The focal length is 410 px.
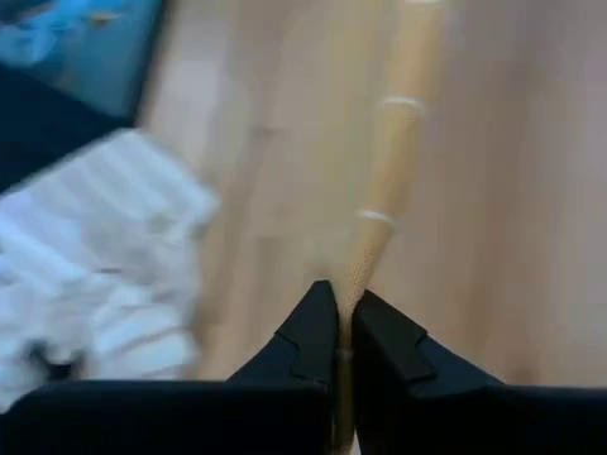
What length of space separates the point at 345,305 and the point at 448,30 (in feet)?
0.917

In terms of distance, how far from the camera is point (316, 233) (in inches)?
12.46

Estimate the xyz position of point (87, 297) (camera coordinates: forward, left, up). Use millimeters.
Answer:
(383, 208, -68)

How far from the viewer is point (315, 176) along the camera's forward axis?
331mm

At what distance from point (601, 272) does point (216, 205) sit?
0.293 meters

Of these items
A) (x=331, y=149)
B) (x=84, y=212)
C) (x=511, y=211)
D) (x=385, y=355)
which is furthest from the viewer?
(x=84, y=212)

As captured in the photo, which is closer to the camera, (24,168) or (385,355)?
(385,355)

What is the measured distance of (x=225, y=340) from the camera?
338mm

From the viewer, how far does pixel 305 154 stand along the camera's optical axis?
342mm

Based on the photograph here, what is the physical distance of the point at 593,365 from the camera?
0.683ft

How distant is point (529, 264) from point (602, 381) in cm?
6.5

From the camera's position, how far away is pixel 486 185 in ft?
0.846

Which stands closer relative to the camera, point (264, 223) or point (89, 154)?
point (264, 223)

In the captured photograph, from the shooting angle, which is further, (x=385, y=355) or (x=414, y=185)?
(x=414, y=185)

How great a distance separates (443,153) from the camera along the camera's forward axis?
0.913 ft

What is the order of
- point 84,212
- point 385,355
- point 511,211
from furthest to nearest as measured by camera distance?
point 84,212 > point 511,211 > point 385,355

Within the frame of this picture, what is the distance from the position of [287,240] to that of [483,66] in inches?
7.31

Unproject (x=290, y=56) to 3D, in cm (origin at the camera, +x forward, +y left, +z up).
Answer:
(37.7, 1.3, 15.8)

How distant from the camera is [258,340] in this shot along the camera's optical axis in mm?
321

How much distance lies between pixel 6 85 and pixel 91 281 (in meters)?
0.228

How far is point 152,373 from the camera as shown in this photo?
1.086 ft

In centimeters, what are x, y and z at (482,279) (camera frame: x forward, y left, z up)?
(24.6, -10.6, -3.1)

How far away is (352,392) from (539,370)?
17.8 centimetres
